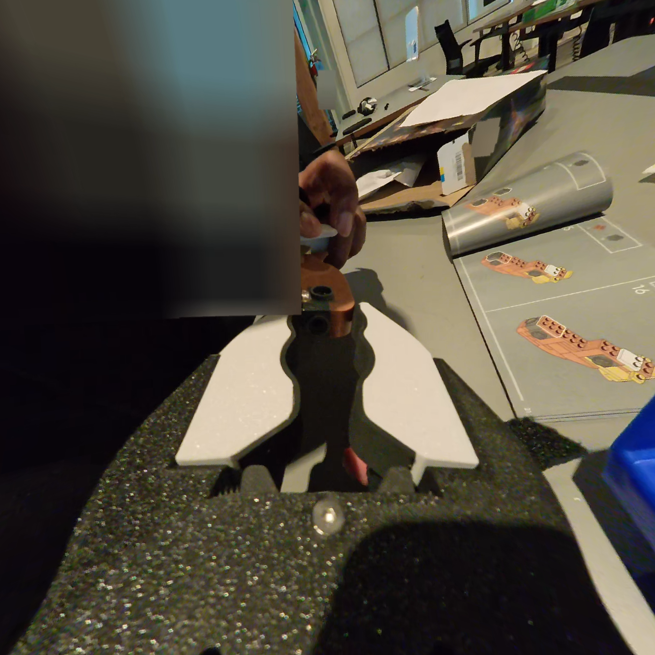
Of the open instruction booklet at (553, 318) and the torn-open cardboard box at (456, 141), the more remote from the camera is the torn-open cardboard box.
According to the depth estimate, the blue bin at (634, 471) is 9.1 cm from the camera.
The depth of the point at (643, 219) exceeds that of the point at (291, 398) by 15.0 cm.
